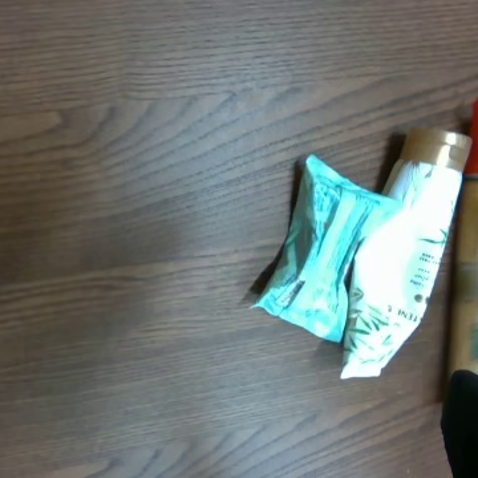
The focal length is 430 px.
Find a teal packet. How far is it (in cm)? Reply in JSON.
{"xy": [340, 211], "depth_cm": 32.5}
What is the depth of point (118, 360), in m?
0.353
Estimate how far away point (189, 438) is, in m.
0.373
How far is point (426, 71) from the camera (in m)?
0.358
